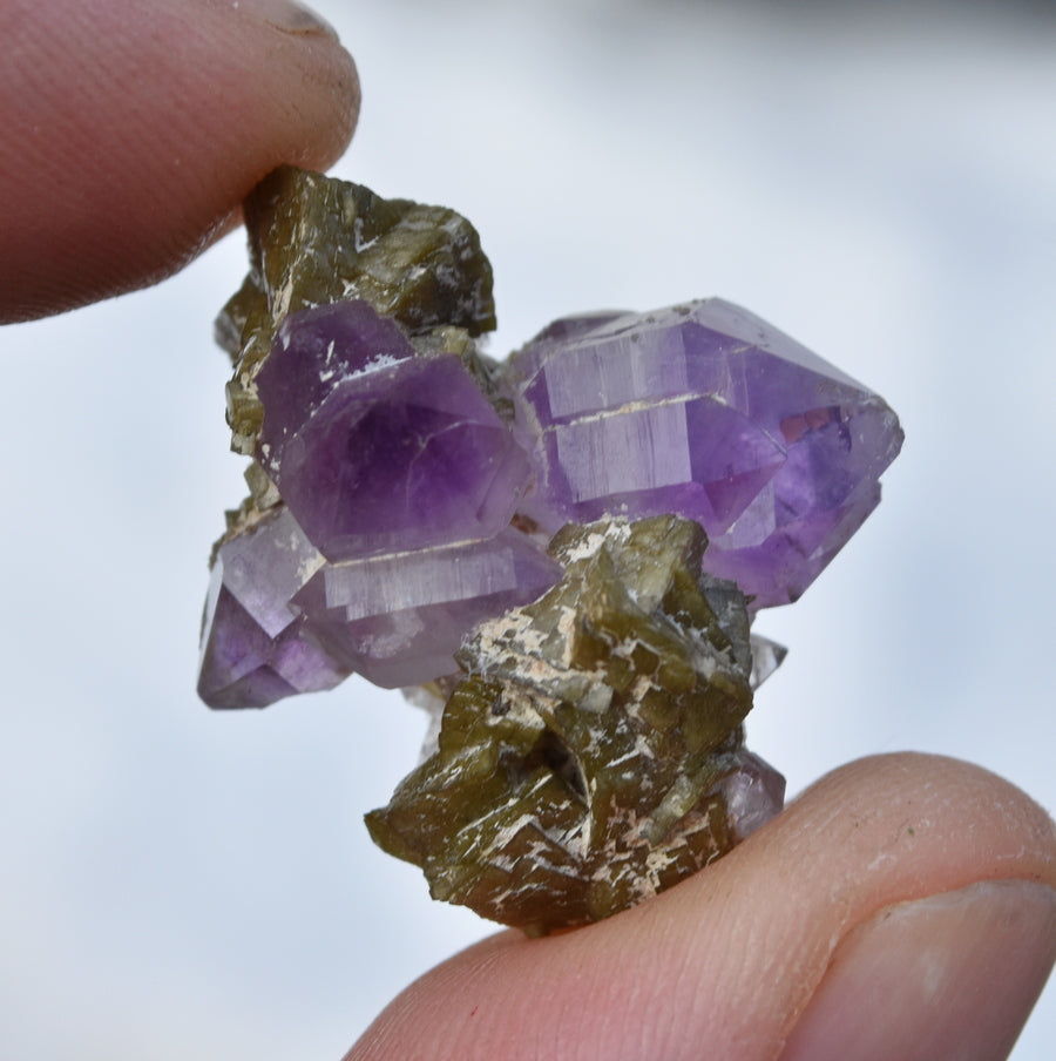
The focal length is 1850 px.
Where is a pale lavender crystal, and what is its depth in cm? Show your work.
Location: (705, 437)
Endpoints: (508, 373), (878, 493)
Apparent span = sqrt((878 - 508)^2 + (493 - 373)^2) = 389 px
Physical span: about 1.6 cm
Depth = focal length * physical span / apparent span = 1850 * 1.6 / 389 = 7.6 cm
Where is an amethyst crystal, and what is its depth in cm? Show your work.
Location: (480, 573)
Endpoints: (263, 186), (738, 837)
Apparent span = sqrt((738 - 263)^2 + (837 - 186)^2) = 806 px
Physical span: about 3.2 cm
Depth = focal length * physical span / apparent span = 1850 * 3.2 / 806 = 7.3 cm
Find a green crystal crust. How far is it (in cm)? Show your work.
Location: (584, 735)
Endpoints: (479, 911), (704, 534)
Apparent span = sqrt((704 - 479)^2 + (911 - 534)^2) = 439 px
Physical span: about 1.7 cm
Depth = focal length * physical span / apparent span = 1850 * 1.7 / 439 = 7.2 cm
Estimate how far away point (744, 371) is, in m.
0.075
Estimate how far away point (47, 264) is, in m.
0.084
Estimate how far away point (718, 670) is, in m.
0.071
